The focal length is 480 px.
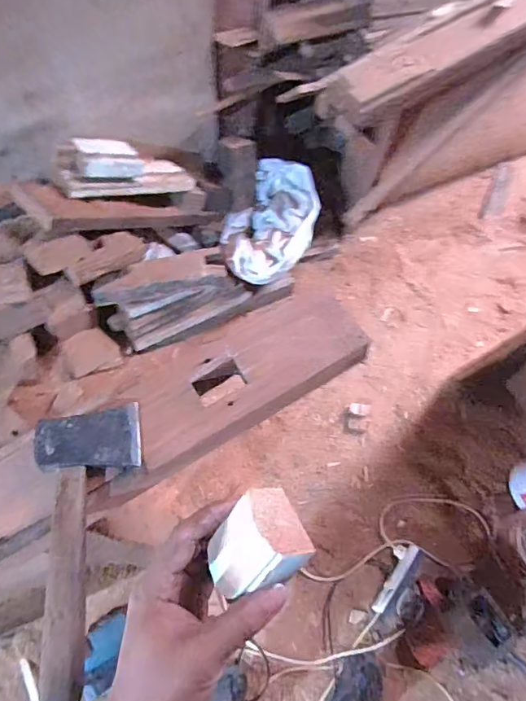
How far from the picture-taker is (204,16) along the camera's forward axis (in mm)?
1111

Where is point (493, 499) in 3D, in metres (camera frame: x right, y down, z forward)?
(0.665, 0.429, 1.371)

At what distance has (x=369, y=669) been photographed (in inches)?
45.76

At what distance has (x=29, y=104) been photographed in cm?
106.8

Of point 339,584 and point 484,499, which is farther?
point 484,499

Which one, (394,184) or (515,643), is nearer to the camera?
(515,643)

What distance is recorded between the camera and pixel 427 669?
1.175 m

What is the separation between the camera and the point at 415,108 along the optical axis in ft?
4.695

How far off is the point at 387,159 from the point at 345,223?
0.242m

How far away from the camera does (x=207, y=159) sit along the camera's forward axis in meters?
1.380

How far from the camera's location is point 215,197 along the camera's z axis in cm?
144.4

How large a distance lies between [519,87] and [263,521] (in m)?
1.823

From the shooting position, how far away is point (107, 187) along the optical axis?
3.921 feet

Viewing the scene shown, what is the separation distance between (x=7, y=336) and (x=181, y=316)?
46.7cm

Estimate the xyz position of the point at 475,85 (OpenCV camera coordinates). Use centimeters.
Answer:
(65.6, -81.7, 146.8)

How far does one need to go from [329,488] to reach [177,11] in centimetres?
127.6

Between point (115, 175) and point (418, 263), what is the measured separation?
113.4cm

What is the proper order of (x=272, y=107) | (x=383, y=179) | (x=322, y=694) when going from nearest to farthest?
(x=322, y=694) < (x=272, y=107) < (x=383, y=179)

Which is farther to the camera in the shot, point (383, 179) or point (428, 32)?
point (383, 179)

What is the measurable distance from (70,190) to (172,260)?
0.310 m

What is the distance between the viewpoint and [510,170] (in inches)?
71.62

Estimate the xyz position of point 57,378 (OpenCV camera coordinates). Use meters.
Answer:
(-0.541, 0.075, 1.251)

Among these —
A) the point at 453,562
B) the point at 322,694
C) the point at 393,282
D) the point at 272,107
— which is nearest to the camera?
the point at 322,694
